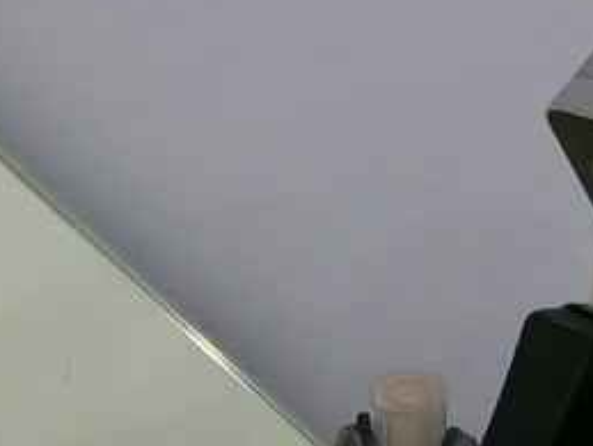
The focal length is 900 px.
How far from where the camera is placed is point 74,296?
2.242 feet

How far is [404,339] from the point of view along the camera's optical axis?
0.730 metres

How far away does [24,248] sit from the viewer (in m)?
0.690

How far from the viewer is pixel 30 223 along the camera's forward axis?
28.13 inches

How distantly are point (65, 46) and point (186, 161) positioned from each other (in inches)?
5.03

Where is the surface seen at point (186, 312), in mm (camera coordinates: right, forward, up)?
(-92, 794, -78)

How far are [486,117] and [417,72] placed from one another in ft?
0.198

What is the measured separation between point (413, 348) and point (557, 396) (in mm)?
552

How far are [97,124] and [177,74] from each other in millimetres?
85

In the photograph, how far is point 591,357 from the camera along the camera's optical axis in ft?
0.590

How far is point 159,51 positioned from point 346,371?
0.293 m

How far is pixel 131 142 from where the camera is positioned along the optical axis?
0.770m

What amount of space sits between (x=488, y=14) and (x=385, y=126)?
112mm

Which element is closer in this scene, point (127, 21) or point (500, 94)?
point (500, 94)

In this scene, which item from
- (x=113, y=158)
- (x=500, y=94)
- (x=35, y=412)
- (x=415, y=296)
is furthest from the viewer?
(x=113, y=158)

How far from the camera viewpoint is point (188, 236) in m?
0.775

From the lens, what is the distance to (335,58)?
69.1 cm

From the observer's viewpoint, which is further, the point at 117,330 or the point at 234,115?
the point at 234,115

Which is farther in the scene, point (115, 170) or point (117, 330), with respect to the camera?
point (115, 170)

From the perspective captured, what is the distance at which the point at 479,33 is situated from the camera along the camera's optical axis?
64.7 centimetres

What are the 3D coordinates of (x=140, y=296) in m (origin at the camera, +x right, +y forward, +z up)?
(-0.119, 0.730, -0.059)

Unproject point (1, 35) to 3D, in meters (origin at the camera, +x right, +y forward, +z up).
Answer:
(-0.229, 0.787, 0.145)

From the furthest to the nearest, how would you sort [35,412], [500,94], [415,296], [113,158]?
[113,158], [415,296], [500,94], [35,412]
